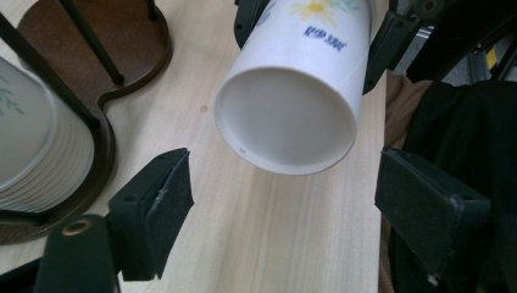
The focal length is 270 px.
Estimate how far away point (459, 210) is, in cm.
6.1
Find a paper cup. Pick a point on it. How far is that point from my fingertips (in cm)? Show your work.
Where the fingertips would meet: at (281, 164), depth ≈ 11.4 cm
Paper cup: at (288, 106), depth ≈ 9.3 cm
Forward = object depth - fingertip depth = 9.3 - 11.4 = -2.1 cm
Right of the fingertips ≈ 0.1 cm
Down from the fingertips ≈ -2.1 cm
Total distance = √(forward² + right² + down²) = √((-2.1)² + 0.1² + (-2.1)²) = 3.0 cm
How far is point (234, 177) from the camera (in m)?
0.19
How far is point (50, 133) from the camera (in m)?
0.13
